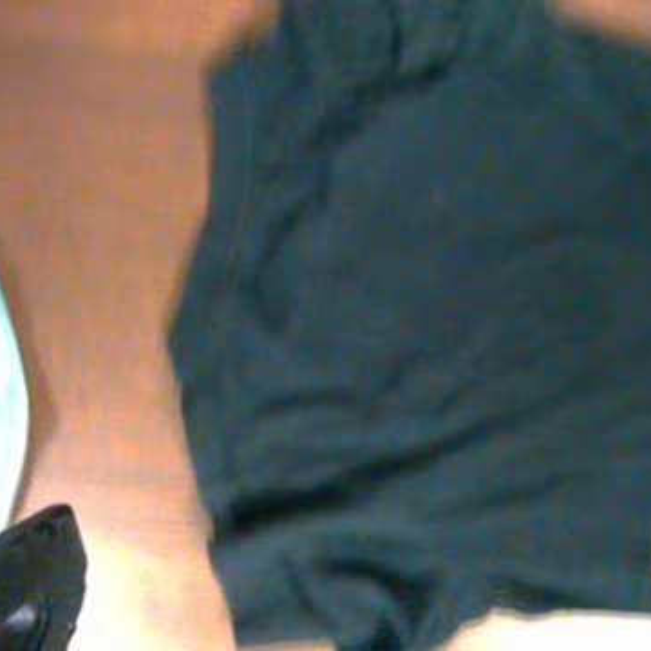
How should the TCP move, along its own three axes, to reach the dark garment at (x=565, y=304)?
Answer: Right 4.2 inches, down 2.4 inches, forward 8.9 inches
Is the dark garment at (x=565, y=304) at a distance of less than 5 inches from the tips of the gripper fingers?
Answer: No
